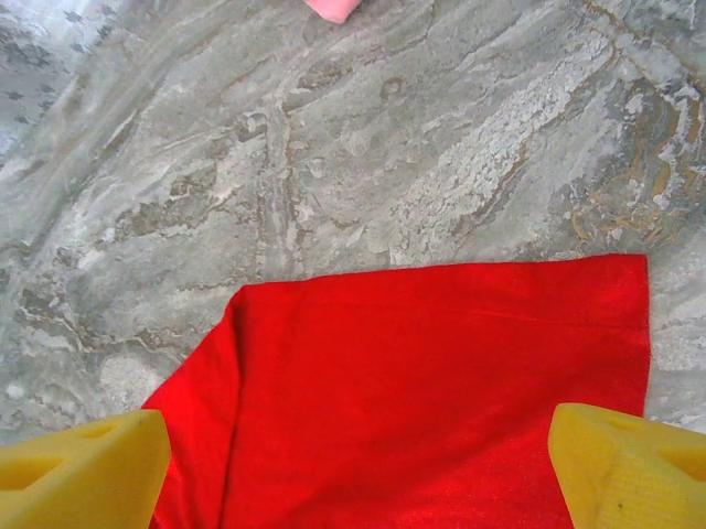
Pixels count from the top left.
**How far would I have to move to get from the spot at pixel 143,75 to the spot at pixel 640,356 in a straight line? (Unit: inches)**
16.0

**Need depth of the spot at pixel 143,75 from the camera. (Unit: inches)**
14.4

**Would you say the spot at pixel 640,356 or the spot at pixel 611,501 is farther from the camera?**
spot at pixel 640,356

**Determine whether the spot at pixel 368,384 or the spot at pixel 624,453 is closer to the camera.**
spot at pixel 624,453

**please estimate depth for the spot at pixel 463,381
(Unit: inches)**
7.8

**Could you estimate how far the spot at pixel 665,302 is from the camera? (Unit: inches)**
6.5

**How far are the spot at pixel 368,384 and the spot at pixel 624,453 from each other? (Unit: inches)**
6.2

